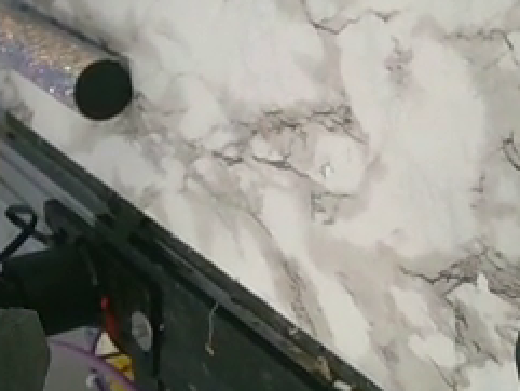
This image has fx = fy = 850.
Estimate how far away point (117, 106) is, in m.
0.514
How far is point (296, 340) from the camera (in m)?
0.430
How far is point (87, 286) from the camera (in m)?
0.604
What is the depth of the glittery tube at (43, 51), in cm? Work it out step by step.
Real size ≈ 3.9 cm
Endpoints: (28, 78), (59, 26)
Size in pixels = sqrt((59 - 28)^2 + (78 - 26)^2) = 61 px
Distance from the camera = focal length * real size / size in pixels = 850 * 3.9 / 61 = 54.3 cm
